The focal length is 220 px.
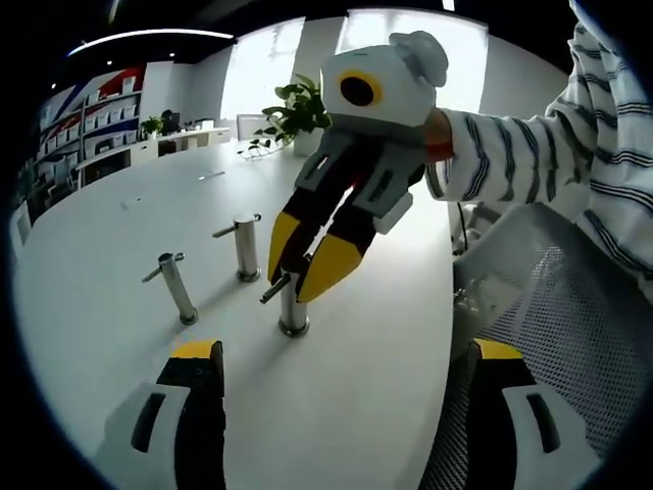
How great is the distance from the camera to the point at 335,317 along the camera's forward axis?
0.611ft

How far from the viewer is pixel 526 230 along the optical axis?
0.200 metres

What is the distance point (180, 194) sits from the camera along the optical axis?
0.349m

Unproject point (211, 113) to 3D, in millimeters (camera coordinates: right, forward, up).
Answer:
(-2653, 3172, 2772)

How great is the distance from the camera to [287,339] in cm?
15.8

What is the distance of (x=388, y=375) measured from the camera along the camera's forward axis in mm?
145

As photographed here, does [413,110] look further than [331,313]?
No

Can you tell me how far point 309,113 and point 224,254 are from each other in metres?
0.713

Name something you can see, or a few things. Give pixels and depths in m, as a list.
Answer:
- potted plant (296, 102): 0.684 m

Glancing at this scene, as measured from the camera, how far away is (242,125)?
52.36 inches

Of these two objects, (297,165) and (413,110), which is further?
(297,165)

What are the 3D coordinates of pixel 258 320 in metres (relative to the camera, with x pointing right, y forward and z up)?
(-0.070, 0.167, -0.060)

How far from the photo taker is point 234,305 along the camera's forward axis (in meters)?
0.172

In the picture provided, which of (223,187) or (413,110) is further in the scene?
(223,187)

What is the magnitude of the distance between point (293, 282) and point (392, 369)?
0.104 metres

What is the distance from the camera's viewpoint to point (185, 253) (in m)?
0.212

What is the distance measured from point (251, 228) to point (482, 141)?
23.2cm

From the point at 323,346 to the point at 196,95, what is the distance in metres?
5.678
